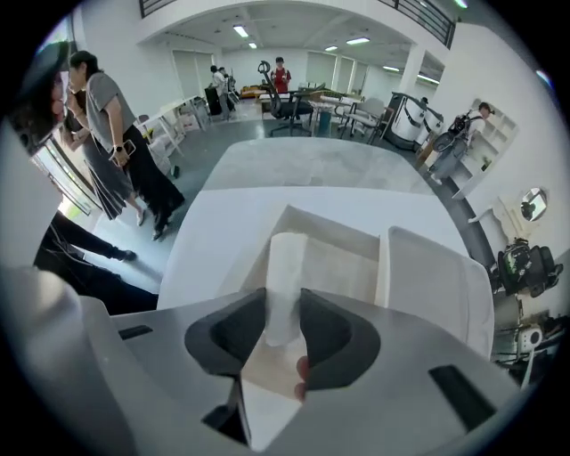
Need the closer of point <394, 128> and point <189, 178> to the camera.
Looks like point <189, 178>.

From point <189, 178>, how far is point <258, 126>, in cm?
About 160 cm.

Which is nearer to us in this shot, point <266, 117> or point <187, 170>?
The closer one is point <187, 170>.

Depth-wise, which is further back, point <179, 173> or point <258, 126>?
I'd go with point <258, 126>.

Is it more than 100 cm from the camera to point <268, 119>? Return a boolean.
True

